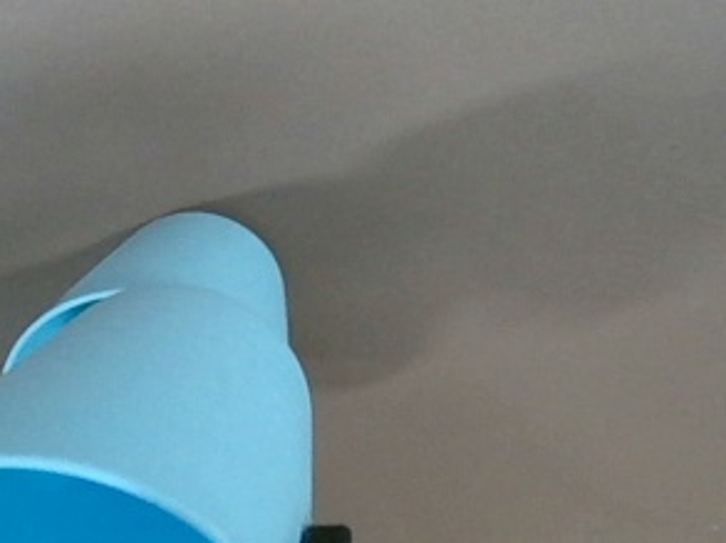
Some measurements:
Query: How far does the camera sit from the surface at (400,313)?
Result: It's about 32.1 cm away.
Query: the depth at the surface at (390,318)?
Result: The camera is 32.2 cm from the surface at (390,318).
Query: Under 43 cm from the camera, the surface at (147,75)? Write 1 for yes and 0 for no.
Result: 1
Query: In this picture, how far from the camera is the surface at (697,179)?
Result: The camera is 29.9 cm from the surface at (697,179).
